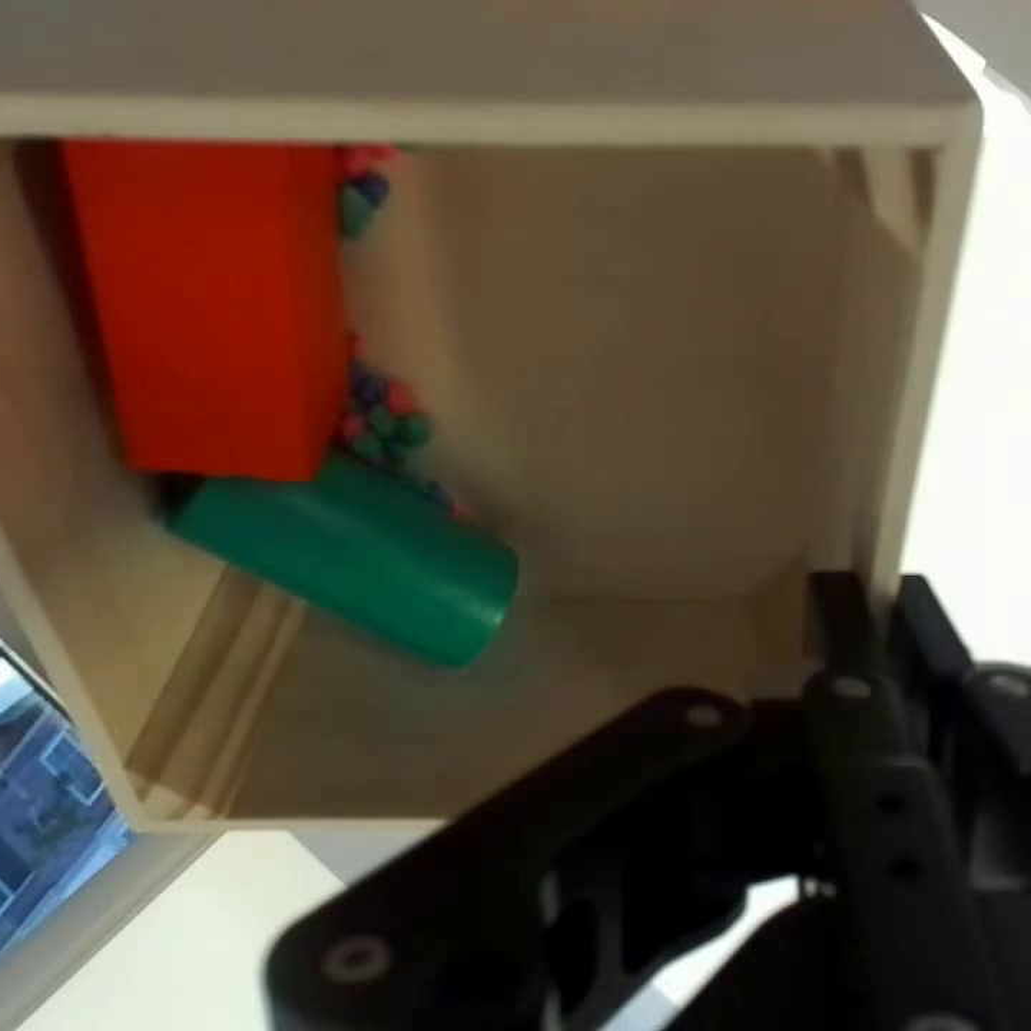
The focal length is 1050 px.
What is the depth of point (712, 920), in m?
0.12
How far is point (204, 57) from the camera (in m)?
0.12
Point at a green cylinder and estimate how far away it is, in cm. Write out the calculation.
Location: (365, 559)
Edge pixels: (314, 606), (383, 469)
Span in the image = √((383 − 314)² + (606 − 469)²) = 153 px
Actual span ≈ 3.0 cm
Depth = focal length × actual span / span in the image = 1050 × 3.0 / 153 = 20.6 cm
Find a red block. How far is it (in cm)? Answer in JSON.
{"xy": [208, 307], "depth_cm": 16.8}
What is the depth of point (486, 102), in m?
0.11
